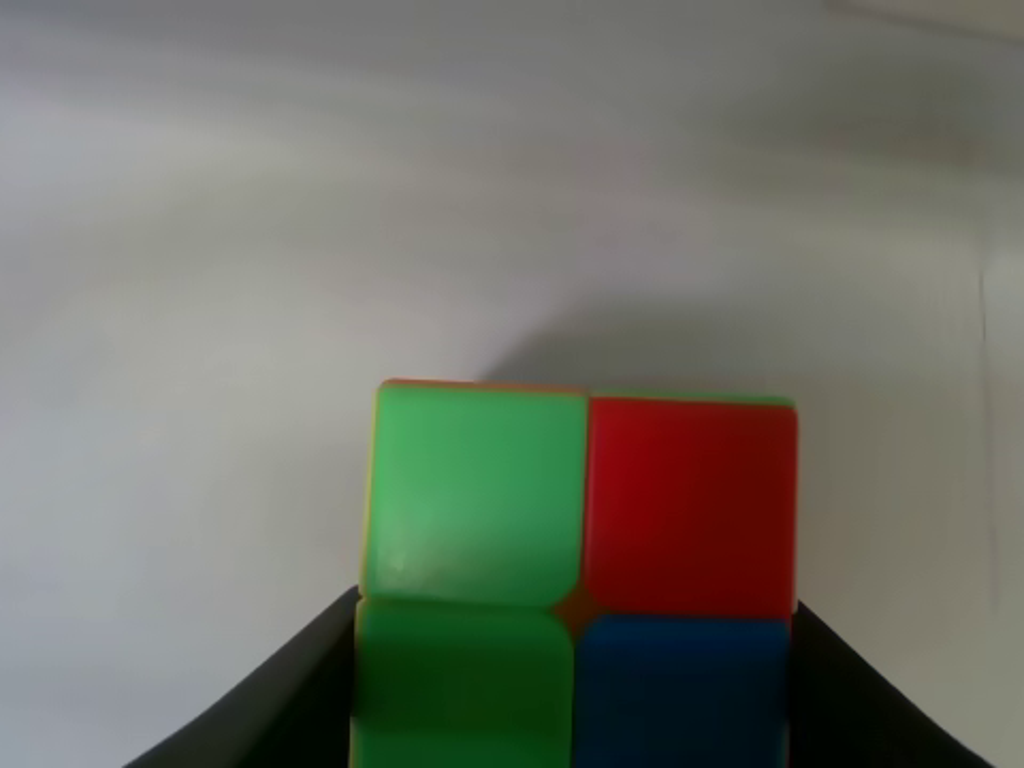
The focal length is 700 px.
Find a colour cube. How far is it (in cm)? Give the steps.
Pixel: (579, 606)
Opposite edges: (364, 572), (792, 593)
Span in pixels = √((792 - 364)² + (593 - 572)²) = 429 px
True span ≈ 4.9 cm
Depth = focal length · true span / span in pixels = 700 · 4.9 / 429 = 8.0 cm
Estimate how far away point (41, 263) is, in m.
0.142
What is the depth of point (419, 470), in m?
0.081
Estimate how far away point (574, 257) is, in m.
0.156
